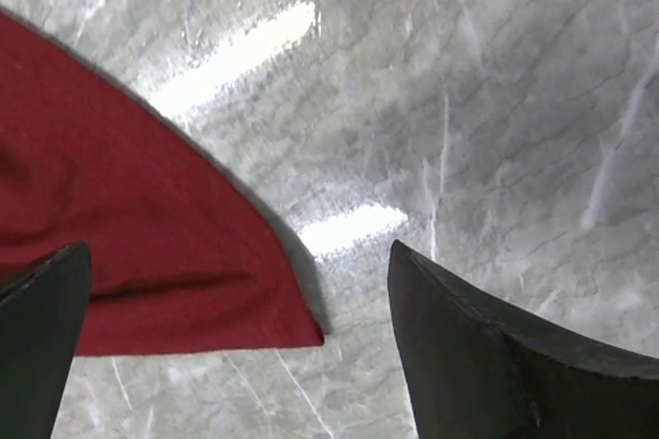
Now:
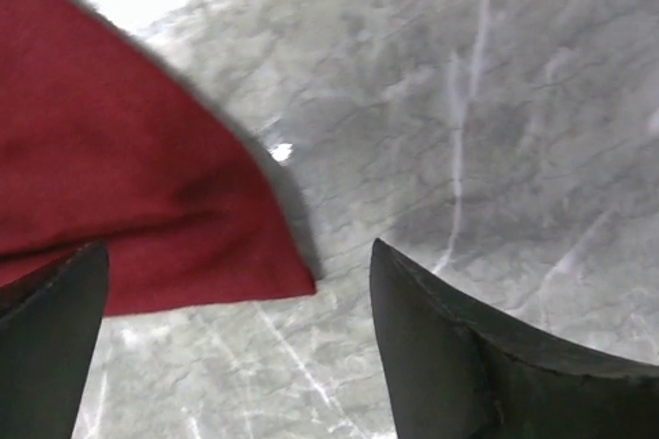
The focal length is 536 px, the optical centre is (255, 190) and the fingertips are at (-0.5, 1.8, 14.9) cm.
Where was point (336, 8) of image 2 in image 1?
[337, 124]
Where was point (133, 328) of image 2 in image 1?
[177, 366]
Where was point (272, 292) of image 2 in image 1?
[288, 342]
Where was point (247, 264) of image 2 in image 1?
[268, 317]
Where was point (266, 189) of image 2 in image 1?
[284, 257]
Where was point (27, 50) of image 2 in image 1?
[113, 144]
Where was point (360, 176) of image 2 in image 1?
[359, 250]
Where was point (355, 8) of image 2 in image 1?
[351, 125]
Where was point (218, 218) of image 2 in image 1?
[246, 277]
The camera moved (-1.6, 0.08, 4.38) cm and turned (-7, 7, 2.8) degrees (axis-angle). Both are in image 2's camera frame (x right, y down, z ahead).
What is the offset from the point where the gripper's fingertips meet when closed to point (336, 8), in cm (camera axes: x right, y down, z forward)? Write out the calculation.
In image 1: (337, 124)
Lens distortion: small
Without the rotation = (337, 124) rotated by (7, -7, -2.8) degrees = (267, 55)
Disparity in x = 267 - 336 = -69 px
Pixels from centre = 267 - 255 = 12 px
Depth = (focal length * move right - pixels from centre * move ahead) / disparity = (536 * (-1.6) - 12 * 4.38) / (-69) = (-857.6 - 52.56) / (-69) = -910.16 / (-69) = 13.2 cm
Right of the camera = (x - centre x) * depth / focal length = (336 - 255) * 13.2 / 536 = 2.0 cm
Down from the camera = (y - centre y) * depth / focal length = (8 - 190) * 13.2 / 536 = -4.5 cm
Offset = (right, down, depth) - fingertips = (2.0, -4.5, 13.2) - (-0.5, 1.8, 14.9) = (2.5, -6.3, -1.7) cm
Would the fingertips close on that exact spot? no
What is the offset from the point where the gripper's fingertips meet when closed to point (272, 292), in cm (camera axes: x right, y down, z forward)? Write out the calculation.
In image 1: (288, 342)
Lens distortion: small
Without the rotation = (288, 342) rotated by (7, -7, -2.8) degrees = (228, 273)
Disparity in x = 228 - 272 = -44 px
Pixels from centre = 228 - 255 = -27 px
Depth = (focal length * move right - pixels from centre * move ahead) / disparity = (536 * (-1.6) - (-27) * 4.38) / (-44) = (-857.6 - (-118.26)) / (-44) = -739.34 / (-44) = 16.8 cm
Right of the camera = (x - centre x) * depth / focal length = (272 - 255) * 16.8 / 536 = 0.5 cm
Down from the camera = (y - centre y) * depth / focal length = (292 - 190) * 16.8 / 536 = 3.2 cm
Offset = (right, down, depth) - fingertips = (0.5, 3.2, 16.8) - (-0.5, 1.8, 14.9) = (1.0, 1.4, 1.9) cm
Would the fingertips close on that exact spot? no
